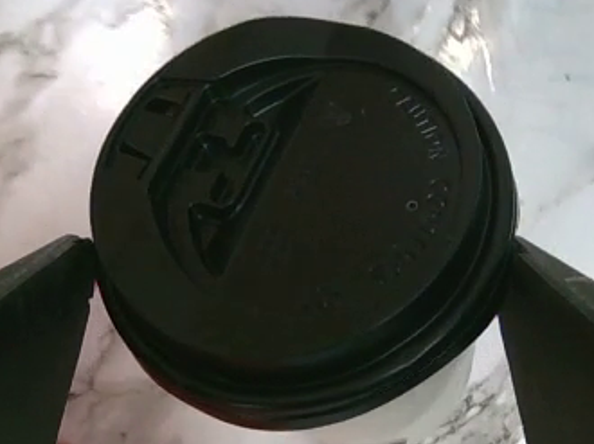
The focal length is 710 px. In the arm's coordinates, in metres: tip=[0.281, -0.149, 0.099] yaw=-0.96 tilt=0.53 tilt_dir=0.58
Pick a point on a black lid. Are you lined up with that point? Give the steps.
Black lid: pixel (306, 202)
Going straight down, the gripper lands at: (291, 253)
Gap right in the picture ~ 0.004 m
Gap up in the picture ~ 0.016 m
Picture right, in the arm's axes = (cos(yaw), sin(yaw)) = (cos(-0.96), sin(-0.96)) = (0.574, -0.819)
Picture up, in the arm's axes = (-sin(yaw), cos(yaw)) = (0.819, 0.574)
Move = gap right * picture right + gap up * picture up = 0.004 * (0.574, -0.819) + 0.016 * (0.819, 0.574) = (0.015, 0.006) m
New position = tip + move = (0.281, -0.149) + (0.015, 0.006) = (0.296, -0.143) m
Length of the move = sqrt(0.015**2 + 0.006**2) = 0.016 m
Lined up (within 0.02 m)? 0.016 < 0.02, so yes
